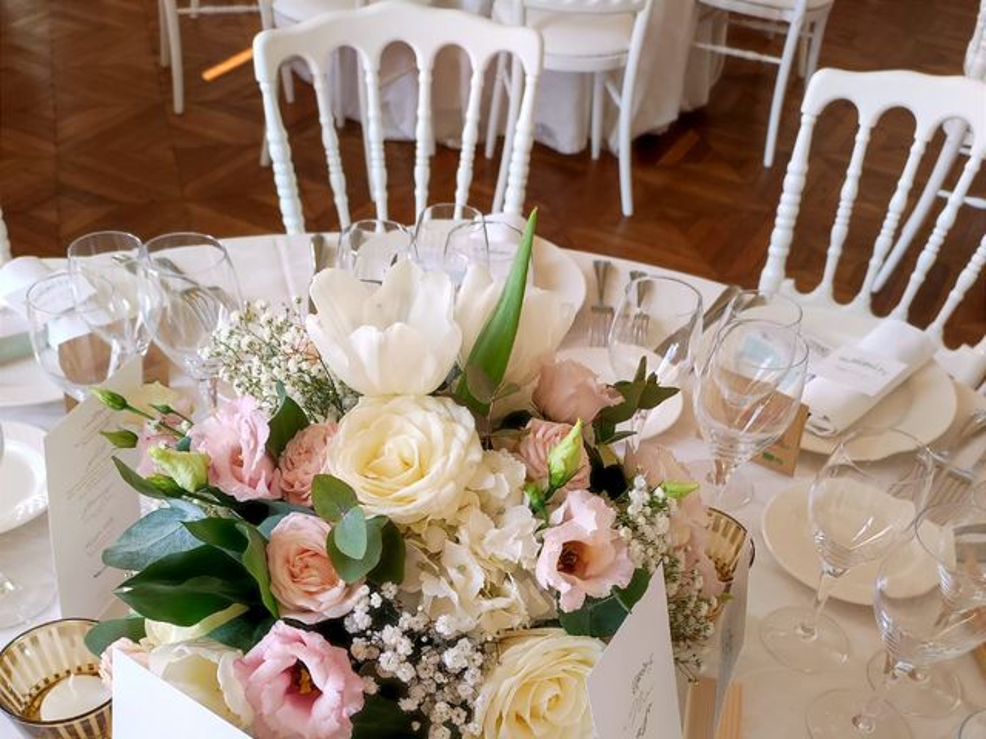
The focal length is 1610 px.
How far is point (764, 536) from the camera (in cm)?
131.9
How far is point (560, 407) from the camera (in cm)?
102.5
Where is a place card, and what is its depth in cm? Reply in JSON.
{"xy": [88, 499], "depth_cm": 113.1}
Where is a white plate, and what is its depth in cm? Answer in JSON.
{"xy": [808, 561], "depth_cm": 130.8}
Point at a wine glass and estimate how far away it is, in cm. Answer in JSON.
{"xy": [849, 536], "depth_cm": 120.2}
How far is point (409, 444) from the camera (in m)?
0.95
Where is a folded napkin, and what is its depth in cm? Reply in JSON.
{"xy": [857, 404], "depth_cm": 144.8}
